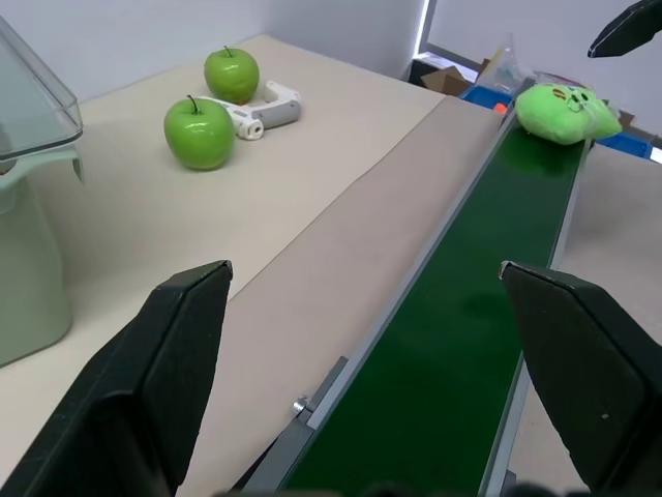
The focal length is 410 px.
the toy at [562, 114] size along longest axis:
11.1 centimetres
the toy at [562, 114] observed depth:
47.1 centimetres
